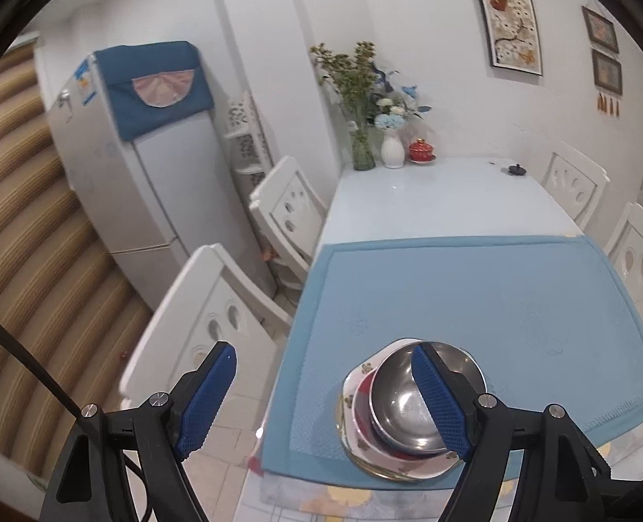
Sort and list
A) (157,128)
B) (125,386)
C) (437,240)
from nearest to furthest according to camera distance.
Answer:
(125,386)
(437,240)
(157,128)

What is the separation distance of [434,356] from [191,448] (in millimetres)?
95

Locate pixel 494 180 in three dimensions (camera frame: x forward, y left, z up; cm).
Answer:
(77.6, -61.0, 29.3)

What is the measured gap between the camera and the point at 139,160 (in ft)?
2.304

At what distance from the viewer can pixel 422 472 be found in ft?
0.669

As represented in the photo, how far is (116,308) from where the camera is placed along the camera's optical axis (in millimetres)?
1091

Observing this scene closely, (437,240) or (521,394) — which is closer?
(521,394)

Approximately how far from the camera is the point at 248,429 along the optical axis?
0.402 metres

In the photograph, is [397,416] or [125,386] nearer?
[397,416]

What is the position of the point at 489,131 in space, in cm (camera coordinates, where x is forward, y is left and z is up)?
(86.8, -70.3, 55.7)

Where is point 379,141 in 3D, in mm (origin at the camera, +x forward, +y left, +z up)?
(974, -230, 475)

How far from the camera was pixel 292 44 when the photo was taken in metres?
0.671

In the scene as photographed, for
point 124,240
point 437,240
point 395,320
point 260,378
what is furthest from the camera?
point 124,240

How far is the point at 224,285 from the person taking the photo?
1.593ft

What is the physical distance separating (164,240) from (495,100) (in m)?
1.403

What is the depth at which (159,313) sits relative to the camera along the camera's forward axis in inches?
13.35

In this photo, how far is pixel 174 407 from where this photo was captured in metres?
0.066

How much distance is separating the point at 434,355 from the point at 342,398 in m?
0.243

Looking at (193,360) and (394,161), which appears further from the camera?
(394,161)

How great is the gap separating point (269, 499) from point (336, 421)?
0.150 m

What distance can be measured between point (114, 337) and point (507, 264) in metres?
1.627

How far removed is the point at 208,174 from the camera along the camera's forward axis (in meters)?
1.059

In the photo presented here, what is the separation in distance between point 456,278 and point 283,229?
0.438 m
